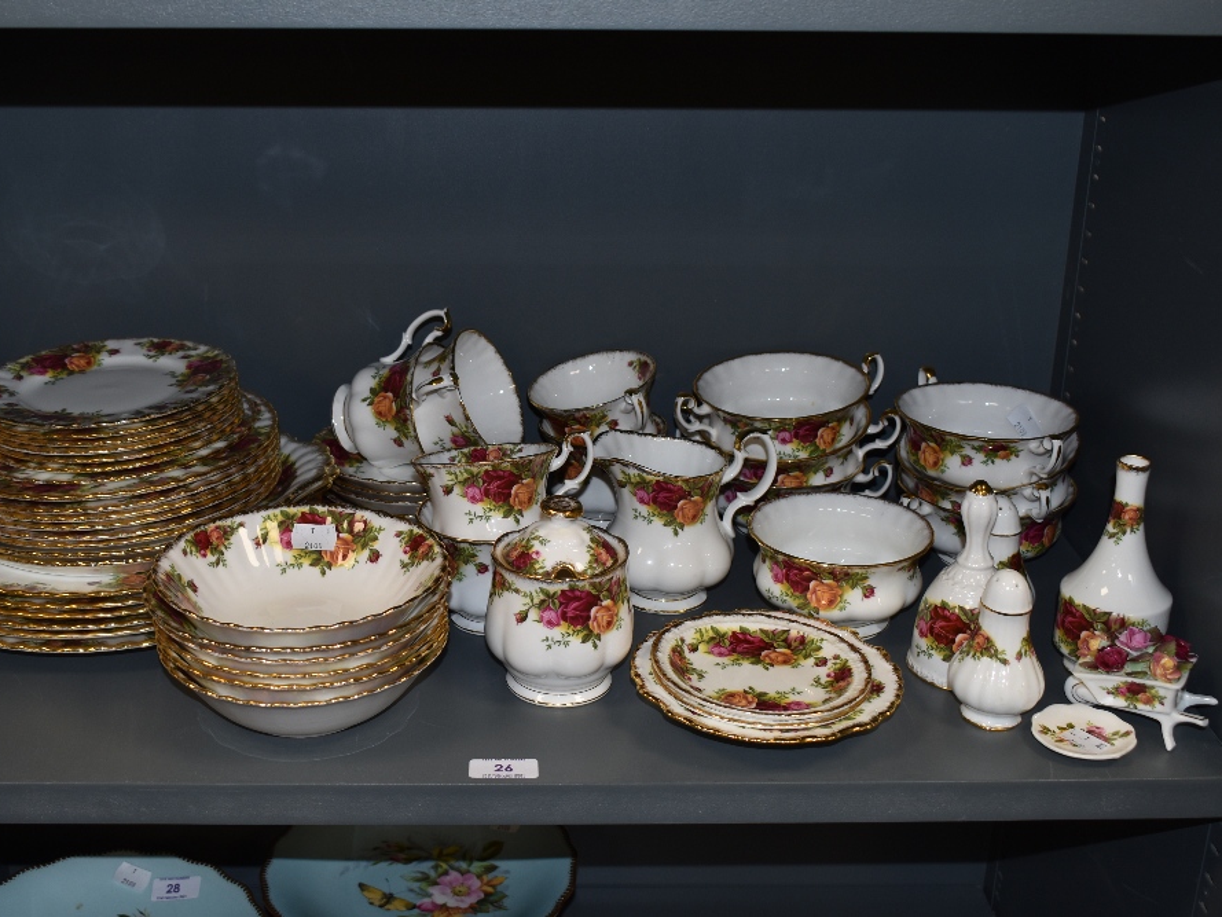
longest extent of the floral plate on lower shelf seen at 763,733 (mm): 141
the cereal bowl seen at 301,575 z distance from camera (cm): 122.8
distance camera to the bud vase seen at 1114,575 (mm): 1188
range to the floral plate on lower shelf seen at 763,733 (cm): 114.0
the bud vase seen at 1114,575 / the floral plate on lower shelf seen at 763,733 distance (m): 0.221
